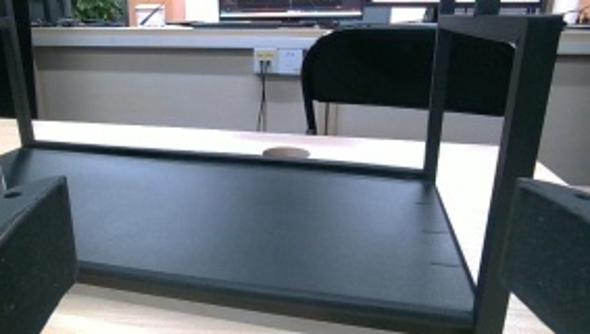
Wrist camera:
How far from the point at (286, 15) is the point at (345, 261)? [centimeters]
The distance is about 190.2 centimetres.
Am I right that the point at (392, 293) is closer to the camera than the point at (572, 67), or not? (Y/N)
Y
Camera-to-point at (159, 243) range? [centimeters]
30.1 centimetres from the camera.
